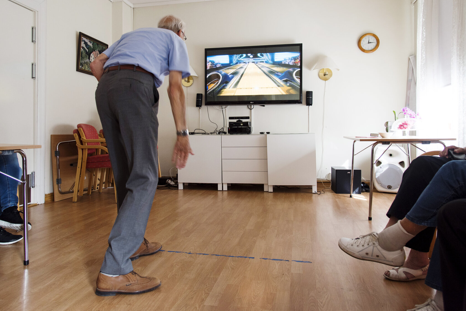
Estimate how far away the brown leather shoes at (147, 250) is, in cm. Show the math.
Edge pixels: (129, 258), (161, 245)
Actual size ≈ 21.9 cm
Size in pixels = √((161 − 129)² + (258 − 245)²) = 35 px
Focal length ≈ 370 px
Depth = focal length × actual size / size in pixels = 370 × 21.9 / 35 = 231.5 cm
